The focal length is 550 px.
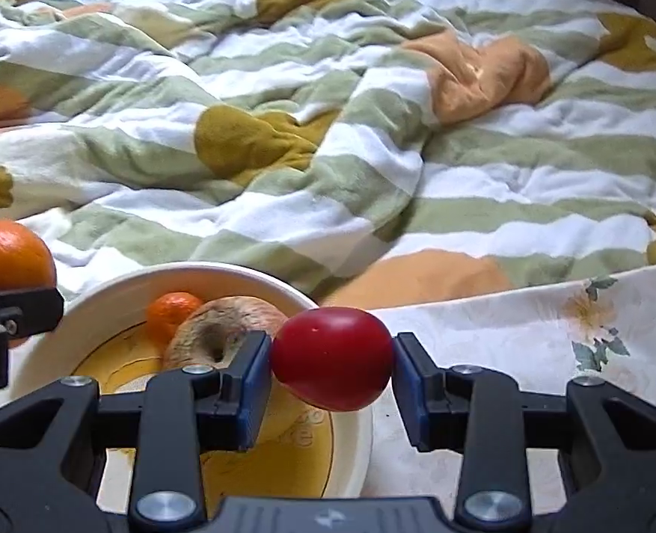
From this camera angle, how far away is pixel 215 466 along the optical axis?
0.872 feet

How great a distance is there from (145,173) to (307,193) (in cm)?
24.6

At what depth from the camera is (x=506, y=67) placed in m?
0.741

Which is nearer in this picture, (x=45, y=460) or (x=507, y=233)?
(x=45, y=460)

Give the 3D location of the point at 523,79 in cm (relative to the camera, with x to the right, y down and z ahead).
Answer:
(28.3, -26.5, 73.9)

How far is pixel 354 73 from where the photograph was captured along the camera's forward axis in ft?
2.546

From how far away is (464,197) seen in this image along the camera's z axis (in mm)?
642

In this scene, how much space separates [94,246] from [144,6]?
519mm

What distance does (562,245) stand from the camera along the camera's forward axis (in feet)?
1.712

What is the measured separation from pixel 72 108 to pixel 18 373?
61.8cm

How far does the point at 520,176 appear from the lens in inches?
26.01

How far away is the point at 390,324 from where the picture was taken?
33.9 cm

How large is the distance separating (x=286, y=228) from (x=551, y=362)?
301 mm

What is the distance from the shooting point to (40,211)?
65.4 cm

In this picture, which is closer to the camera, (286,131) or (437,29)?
(286,131)

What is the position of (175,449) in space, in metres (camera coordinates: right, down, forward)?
(-0.021, 0.026, 0.073)

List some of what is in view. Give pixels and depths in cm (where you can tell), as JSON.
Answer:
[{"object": "floral cloth", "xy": [583, 336], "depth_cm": 30.6}, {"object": "red fruit", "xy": [332, 356], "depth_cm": 13.0}, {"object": "small tangerine", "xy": [173, 315]}]

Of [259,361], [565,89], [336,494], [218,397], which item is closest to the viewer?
[218,397]
